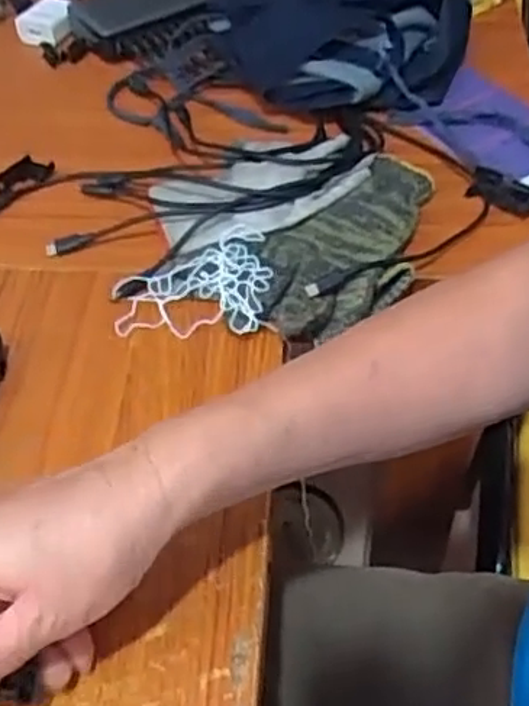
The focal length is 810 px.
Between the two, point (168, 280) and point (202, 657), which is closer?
point (202, 657)

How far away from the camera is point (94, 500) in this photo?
31.7cm

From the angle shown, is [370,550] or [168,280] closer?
[168,280]

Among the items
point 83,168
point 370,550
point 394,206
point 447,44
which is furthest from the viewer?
point 370,550

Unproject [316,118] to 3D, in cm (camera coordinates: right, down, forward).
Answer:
(4.3, -18.6, 66.2)

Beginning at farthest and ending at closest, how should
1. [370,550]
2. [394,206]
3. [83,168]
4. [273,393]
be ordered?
1. [370,550]
2. [83,168]
3. [394,206]
4. [273,393]

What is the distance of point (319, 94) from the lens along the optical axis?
66.6 centimetres

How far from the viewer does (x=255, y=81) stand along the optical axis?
68.6 centimetres

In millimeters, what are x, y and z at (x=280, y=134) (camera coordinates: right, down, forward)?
(14, -173, 662)

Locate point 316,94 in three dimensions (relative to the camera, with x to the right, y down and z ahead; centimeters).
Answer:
(4.3, -20.5, 66.6)

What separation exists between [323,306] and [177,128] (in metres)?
0.245

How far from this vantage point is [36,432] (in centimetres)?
46.6

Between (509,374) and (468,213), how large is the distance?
0.245 m

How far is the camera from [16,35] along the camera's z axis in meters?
0.761

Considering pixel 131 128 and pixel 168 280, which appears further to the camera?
pixel 131 128

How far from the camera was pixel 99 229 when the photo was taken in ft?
1.918

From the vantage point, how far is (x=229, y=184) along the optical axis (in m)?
0.564

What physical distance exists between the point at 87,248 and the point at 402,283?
8.44 inches

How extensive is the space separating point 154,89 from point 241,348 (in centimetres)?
30.8

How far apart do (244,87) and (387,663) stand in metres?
0.469

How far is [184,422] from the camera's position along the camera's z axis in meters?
0.338

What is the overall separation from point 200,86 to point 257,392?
17.30 inches

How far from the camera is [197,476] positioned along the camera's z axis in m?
0.322
